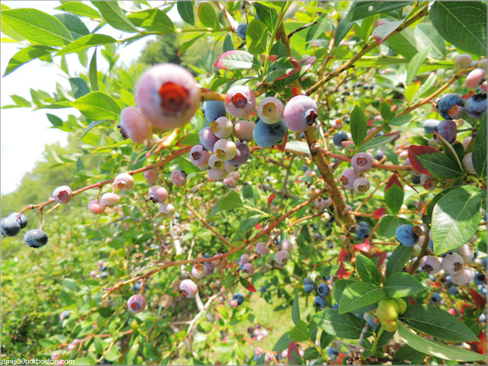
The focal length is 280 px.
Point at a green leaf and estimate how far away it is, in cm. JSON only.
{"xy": [437, 348], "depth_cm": 11.2}
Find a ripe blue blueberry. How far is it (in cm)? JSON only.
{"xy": [269, 133], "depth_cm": 11.3}
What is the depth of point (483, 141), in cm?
11.2
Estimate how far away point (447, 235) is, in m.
0.104
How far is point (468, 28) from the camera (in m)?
0.117
